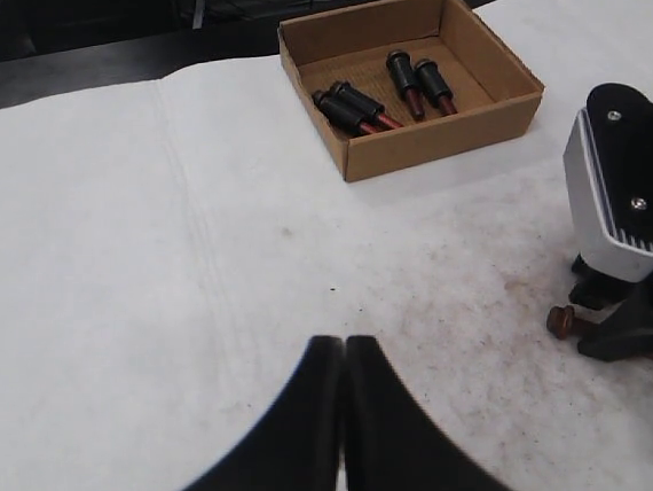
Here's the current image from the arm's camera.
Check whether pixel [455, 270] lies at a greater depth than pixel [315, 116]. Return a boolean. False
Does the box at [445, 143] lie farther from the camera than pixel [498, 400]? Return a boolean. True
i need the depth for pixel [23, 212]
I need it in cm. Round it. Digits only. 38
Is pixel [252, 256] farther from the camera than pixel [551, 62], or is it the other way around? pixel [551, 62]
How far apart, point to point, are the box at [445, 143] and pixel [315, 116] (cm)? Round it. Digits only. 10
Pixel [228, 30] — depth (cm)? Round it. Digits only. 51
